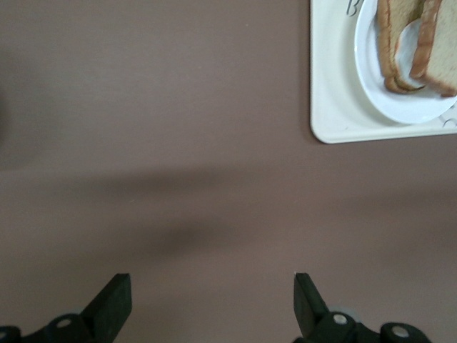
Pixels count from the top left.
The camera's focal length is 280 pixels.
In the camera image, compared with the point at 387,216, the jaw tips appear lower.
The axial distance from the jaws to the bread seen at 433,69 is 23.9cm.
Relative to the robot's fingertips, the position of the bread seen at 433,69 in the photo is higher.
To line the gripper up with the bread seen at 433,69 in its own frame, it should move 29.5cm right and 18.9cm up.
